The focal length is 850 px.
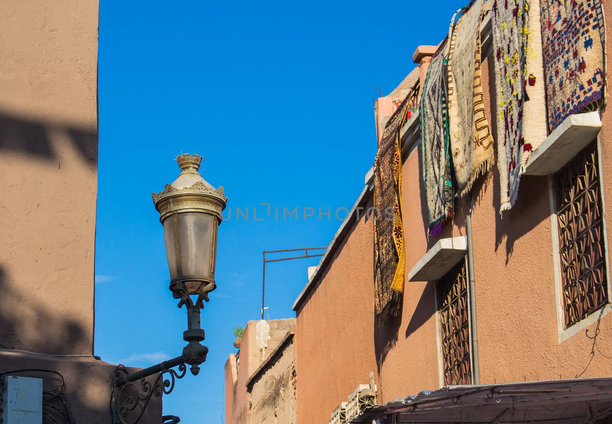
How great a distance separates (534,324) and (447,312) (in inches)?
77.0

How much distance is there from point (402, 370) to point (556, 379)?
3747 mm

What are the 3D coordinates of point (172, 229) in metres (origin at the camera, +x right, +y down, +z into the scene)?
(-0.70, 0.09, 4.44)

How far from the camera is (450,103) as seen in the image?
7598 millimetres

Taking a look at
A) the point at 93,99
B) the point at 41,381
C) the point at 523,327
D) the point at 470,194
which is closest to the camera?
the point at 41,381

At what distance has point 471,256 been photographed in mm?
7379

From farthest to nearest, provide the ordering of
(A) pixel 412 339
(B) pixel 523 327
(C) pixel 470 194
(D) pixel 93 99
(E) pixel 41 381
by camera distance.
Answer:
(A) pixel 412 339, (C) pixel 470 194, (B) pixel 523 327, (D) pixel 93 99, (E) pixel 41 381

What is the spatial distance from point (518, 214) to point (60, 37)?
139 inches

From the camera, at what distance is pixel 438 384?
26.2 ft

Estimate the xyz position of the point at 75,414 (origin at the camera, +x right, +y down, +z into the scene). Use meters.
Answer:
(-1.14, 1.00, 4.22)

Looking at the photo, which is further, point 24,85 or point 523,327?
point 523,327

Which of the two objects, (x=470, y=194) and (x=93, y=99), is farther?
(x=470, y=194)

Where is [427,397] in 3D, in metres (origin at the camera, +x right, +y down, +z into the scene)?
(0.79, 1.21, 5.55)

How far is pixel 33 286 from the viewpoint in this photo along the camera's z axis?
14.4 ft

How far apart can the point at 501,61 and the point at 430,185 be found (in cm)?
175

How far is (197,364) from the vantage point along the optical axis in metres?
4.26

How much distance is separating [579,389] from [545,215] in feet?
5.32

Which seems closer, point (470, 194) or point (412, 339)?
point (470, 194)

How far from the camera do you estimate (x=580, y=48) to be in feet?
17.9

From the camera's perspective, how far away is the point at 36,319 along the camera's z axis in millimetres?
4375

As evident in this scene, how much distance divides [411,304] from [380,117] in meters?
3.38

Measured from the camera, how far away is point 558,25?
18.8 ft

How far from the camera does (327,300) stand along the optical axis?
1257 centimetres
